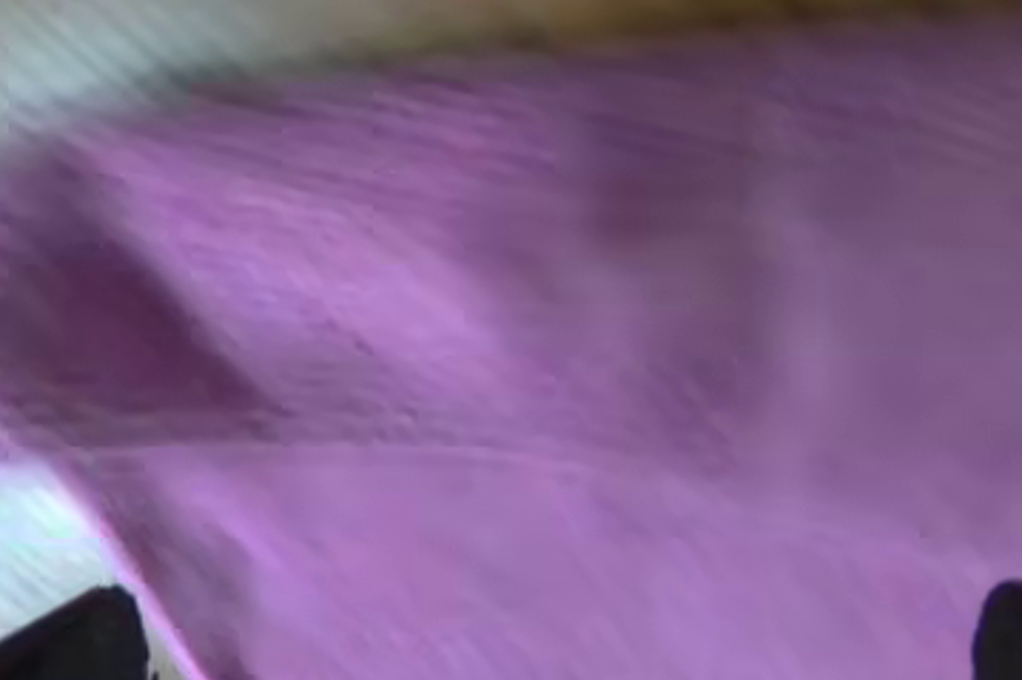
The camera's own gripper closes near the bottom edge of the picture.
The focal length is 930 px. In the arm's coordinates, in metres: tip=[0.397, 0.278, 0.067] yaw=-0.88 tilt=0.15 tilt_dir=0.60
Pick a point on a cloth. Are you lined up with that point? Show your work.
Cloth: pixel (727, 382)
Where the gripper would land: (543, 389)
Offset right in the picture ~ 0.034 m
Offset up in the picture ~ 0.002 m
Picture right, in the arm's axes = (cos(yaw), sin(yaw)) = (cos(-0.88), sin(-0.88)) = (0.637, -0.771)
Picture up, in the arm's axes = (-sin(yaw), cos(yaw)) = (0.771, 0.637)
Move = offset right * picture right + offset up * picture up = 0.034 * (0.637, -0.771) + 0.002 * (0.771, 0.637) = (0.023, -0.025) m
Goal = tip + move = (0.397, 0.278) + (0.023, -0.025) = (0.420, 0.253) m
Distance to move = sqrt(0.023**2 + (-0.025)**2) = 0.034 m
Lined up (within 0.02 m)? 0.034 >= 0.02, so no
